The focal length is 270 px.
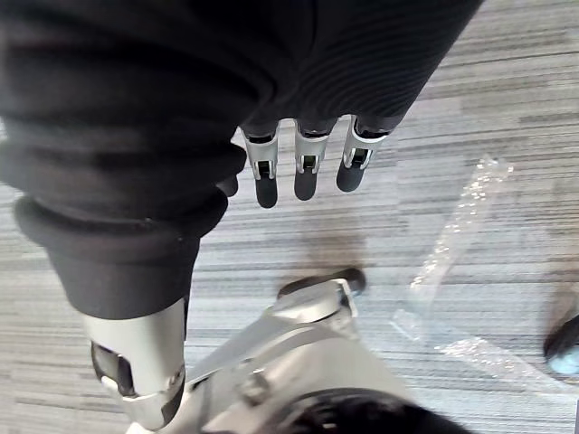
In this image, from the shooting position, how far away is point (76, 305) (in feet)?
0.21

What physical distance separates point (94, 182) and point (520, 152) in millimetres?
627

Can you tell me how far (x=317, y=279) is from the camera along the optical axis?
1.813ft

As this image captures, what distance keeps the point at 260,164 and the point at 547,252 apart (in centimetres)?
57.3

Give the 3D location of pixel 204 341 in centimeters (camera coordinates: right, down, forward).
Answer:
(-17.3, 25.4, 61.0)

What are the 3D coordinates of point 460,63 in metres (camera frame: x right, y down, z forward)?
(0.317, -0.291, 0.482)

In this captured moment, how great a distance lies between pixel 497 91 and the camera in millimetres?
473

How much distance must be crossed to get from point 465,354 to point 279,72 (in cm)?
61.7

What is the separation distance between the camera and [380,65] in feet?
0.24

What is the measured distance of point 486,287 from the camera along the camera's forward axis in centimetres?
49.2

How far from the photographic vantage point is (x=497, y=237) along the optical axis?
485mm

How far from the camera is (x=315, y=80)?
0.08 metres

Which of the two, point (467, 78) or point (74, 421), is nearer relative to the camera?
point (467, 78)

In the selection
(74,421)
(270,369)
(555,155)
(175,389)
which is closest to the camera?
(175,389)

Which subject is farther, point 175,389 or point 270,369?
point 270,369

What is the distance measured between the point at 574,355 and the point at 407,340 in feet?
0.84

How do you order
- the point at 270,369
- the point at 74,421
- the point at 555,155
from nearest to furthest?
1. the point at 270,369
2. the point at 555,155
3. the point at 74,421

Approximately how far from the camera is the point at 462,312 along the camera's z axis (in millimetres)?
501

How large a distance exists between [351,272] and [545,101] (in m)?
0.45

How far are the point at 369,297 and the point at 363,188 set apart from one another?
21.4 cm

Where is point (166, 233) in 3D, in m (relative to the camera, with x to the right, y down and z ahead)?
(-0.025, 0.001, 0.058)

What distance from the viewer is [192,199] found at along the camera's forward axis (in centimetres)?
6.0
